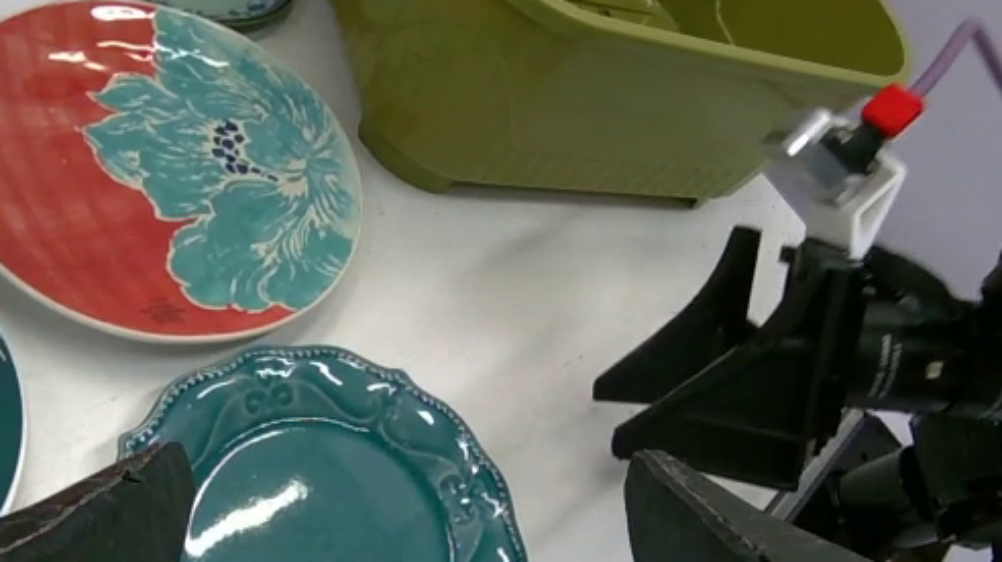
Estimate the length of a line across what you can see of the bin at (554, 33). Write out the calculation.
Actual size ≈ 38.5 cm
Edge pixels: (345, 39), (901, 39)
Size in pixels = 901 - 345 = 556 px
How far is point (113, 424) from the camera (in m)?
0.365
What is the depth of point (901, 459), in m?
0.510
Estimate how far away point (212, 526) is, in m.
0.361
